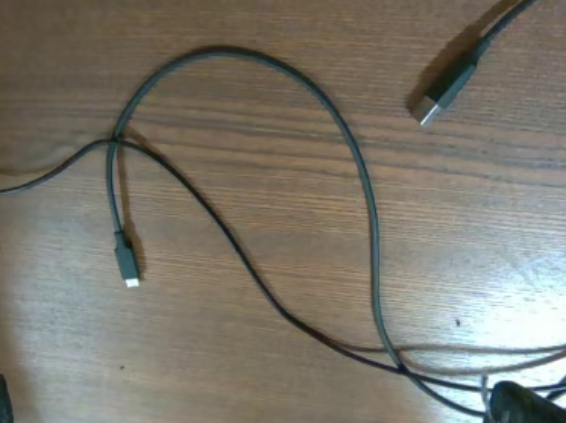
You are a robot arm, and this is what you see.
In the wrist camera image, what side-to-side and up-down translation aligns the tool tip with the small plug located at (446,85)? Reply in plain English.
Answer:
To face the small plug located at (446,85) head-on, the hand should translate 0.098 meters to the right and 0.030 meters up.
How far must you still advance to be level with the small plug located at (446,85)? Reply in plain English.
Answer:
The forward distance from the fingertips along the gripper's axis to the small plug located at (446,85) is 0.186 meters.
